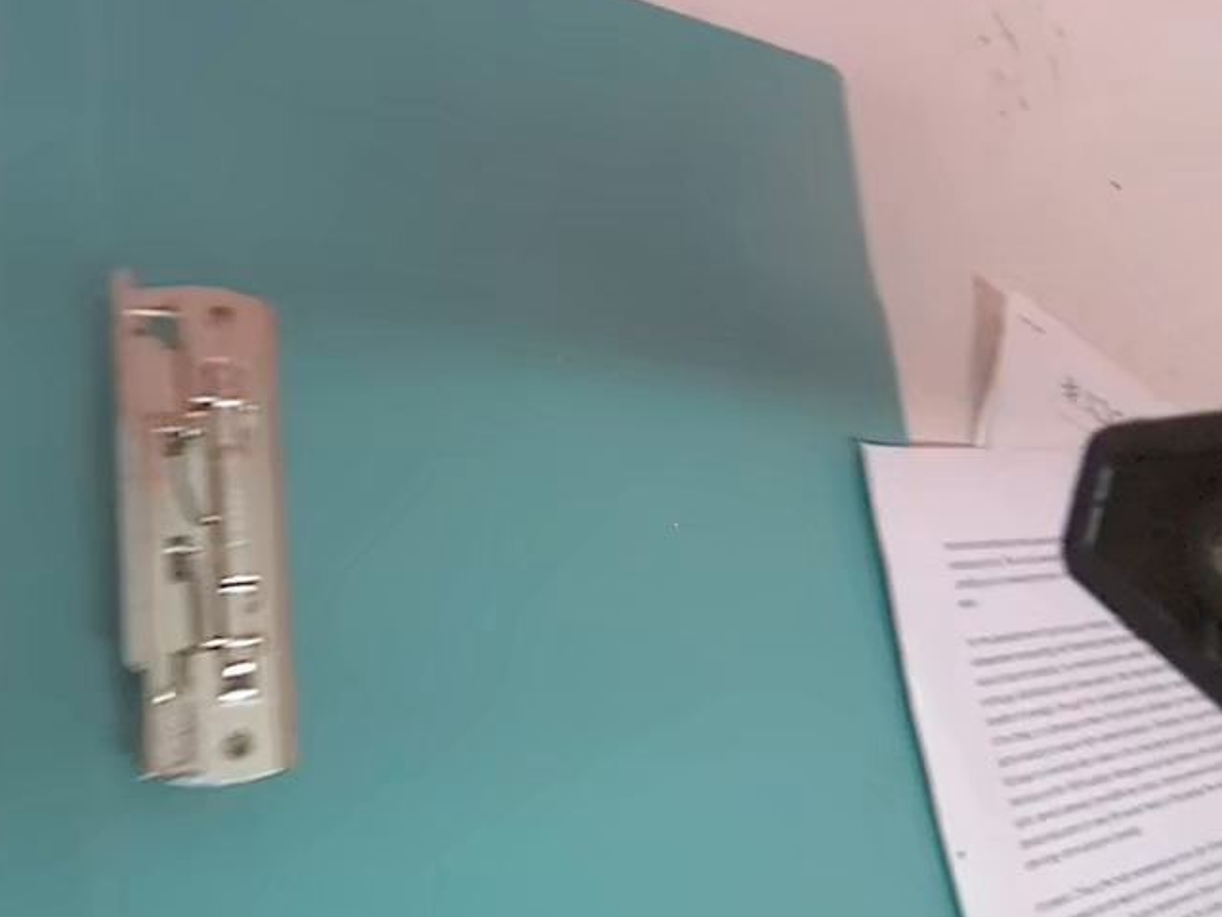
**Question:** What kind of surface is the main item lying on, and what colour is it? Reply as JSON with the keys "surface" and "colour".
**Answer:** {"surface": "smooth, flat sheet or board", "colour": "teal"}

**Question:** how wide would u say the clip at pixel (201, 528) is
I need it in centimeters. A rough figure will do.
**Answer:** 3 cm, roughly.

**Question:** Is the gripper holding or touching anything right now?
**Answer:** It doesn't appear to be holding anything, though the black part at the right edge is in front of the printed papers.

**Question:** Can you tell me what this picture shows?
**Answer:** A shiny metal clip mechanism, like one from a binder or clipboard, sits on a teal surface, with printed papers and part of a black object at the right.

